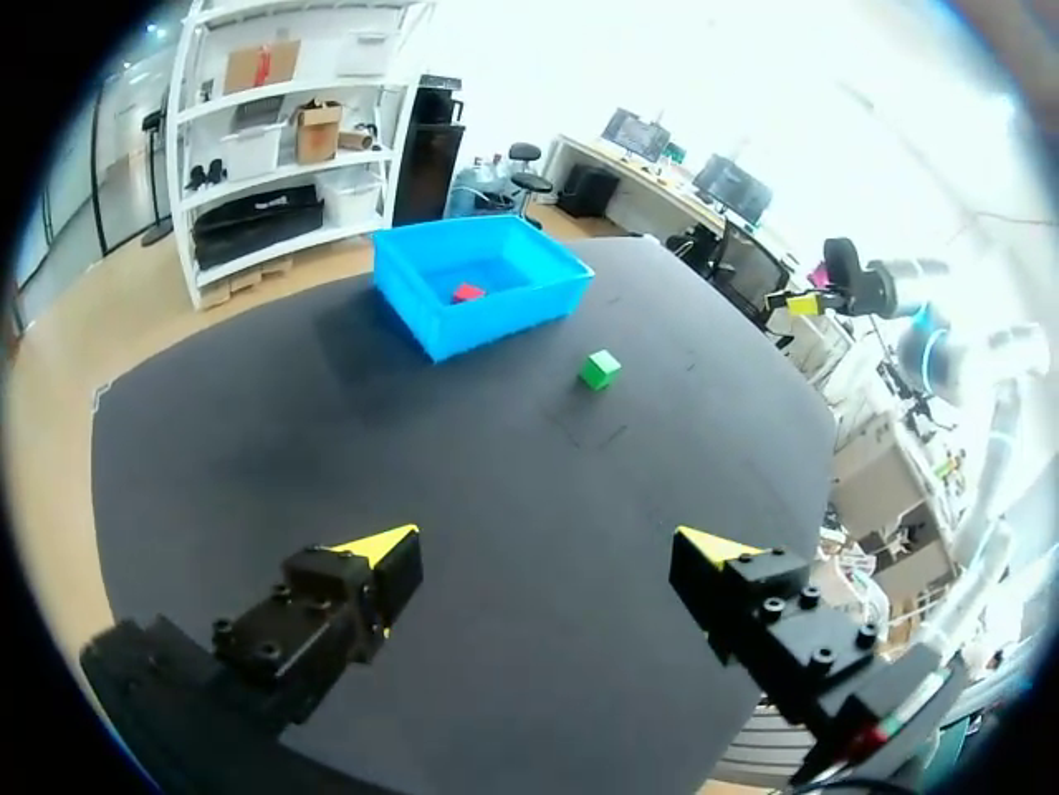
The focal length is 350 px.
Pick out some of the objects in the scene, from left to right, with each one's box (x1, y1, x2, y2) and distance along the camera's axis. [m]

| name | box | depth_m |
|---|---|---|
| white metal shelf | [195, 214, 384, 288] | 1.351 |
| cardboard box | [261, 255, 293, 277] | 1.249 |
| white plastic bin | [316, 167, 382, 227] | 1.281 |
| blue plastic bin | [374, 215, 594, 363] | 0.483 |
| black office chair | [508, 142, 554, 229] | 2.019 |
| white desk | [543, 134, 854, 386] | 2.530 |
| green cube | [581, 349, 621, 391] | 0.374 |
| computer monitor | [602, 108, 670, 162] | 2.217 |
| computer monitor | [693, 156, 773, 224] | 2.056 |
| black office chair | [703, 220, 794, 349] | 1.460 |

